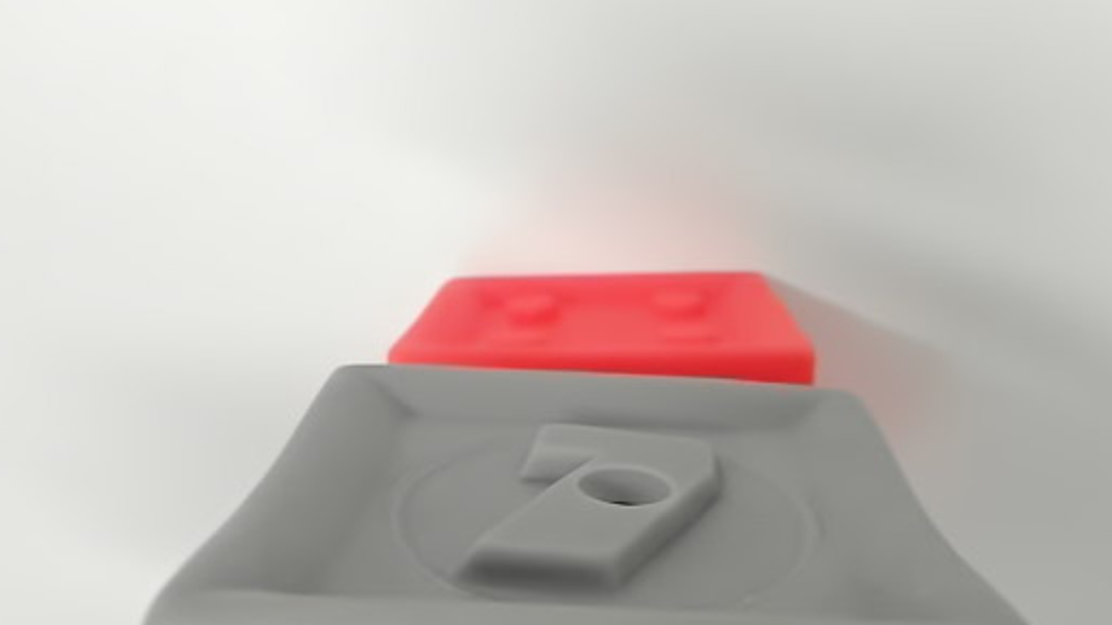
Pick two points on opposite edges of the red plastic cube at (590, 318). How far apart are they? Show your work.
Actual span: about 5.4 cm
Endpoints: (425, 310), (798, 329)
Span in the image = sqrt((798 - 425)^2 + (329 - 310)^2) = 373 px
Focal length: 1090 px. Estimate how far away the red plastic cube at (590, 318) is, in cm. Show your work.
Distance = focal length * actual span / span in the image = 1090 * 5.4 / 373 = 15.8 cm
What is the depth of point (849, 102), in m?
0.175
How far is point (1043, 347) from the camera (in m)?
0.186
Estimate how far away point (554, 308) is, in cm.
16.3
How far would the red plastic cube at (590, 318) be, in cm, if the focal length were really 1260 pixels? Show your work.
Distance = focal length * actual span / span in the image = 1260 * 5.4 / 373 = 18.2 cm
